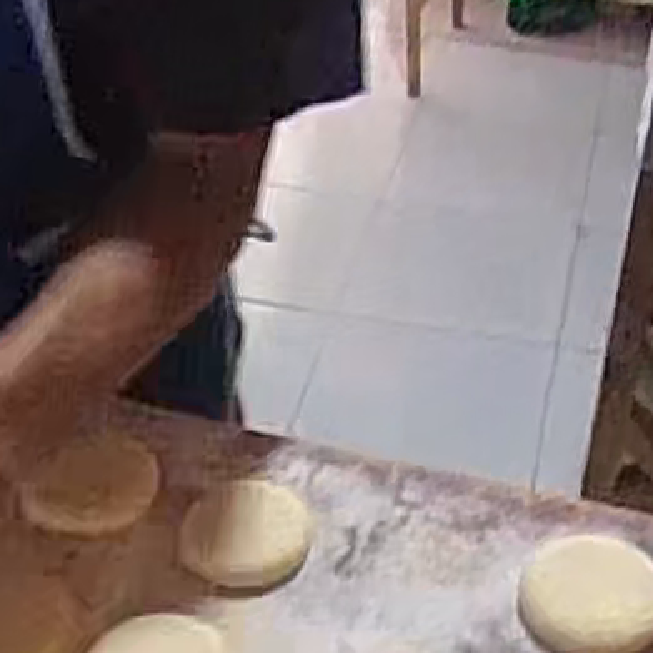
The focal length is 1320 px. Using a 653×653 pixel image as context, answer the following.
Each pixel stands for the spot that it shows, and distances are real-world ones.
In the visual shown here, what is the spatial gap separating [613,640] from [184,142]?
0.473 metres

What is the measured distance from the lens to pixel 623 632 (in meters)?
0.607

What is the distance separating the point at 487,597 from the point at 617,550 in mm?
70

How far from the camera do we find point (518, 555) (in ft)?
2.112

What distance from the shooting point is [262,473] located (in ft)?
2.290

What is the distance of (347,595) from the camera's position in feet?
2.063

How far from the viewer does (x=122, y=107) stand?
83.2 cm

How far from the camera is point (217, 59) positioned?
0.877m

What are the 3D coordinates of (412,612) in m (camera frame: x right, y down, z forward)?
(0.041, 0.135, 0.621)

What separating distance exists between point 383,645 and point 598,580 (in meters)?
0.110

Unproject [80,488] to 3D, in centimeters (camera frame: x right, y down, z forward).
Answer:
(-12.3, 8.2, 66.4)

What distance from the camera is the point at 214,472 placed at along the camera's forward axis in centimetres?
70.0

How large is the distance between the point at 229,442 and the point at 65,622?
140 millimetres

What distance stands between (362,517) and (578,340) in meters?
1.886

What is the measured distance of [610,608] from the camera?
61.8cm

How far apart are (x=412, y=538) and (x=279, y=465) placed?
0.288 feet

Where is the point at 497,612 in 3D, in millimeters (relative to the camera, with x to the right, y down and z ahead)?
(81, 135, 620)

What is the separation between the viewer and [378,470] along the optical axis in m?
0.693
